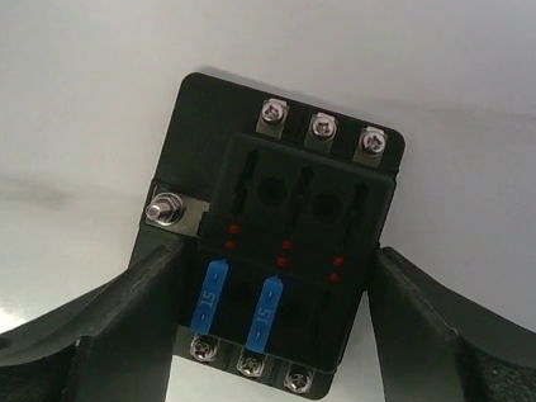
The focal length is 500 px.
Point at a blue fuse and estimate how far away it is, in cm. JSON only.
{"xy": [273, 287], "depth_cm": 12.7}
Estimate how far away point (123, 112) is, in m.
0.150
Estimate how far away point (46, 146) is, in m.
0.152
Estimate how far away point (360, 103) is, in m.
0.146
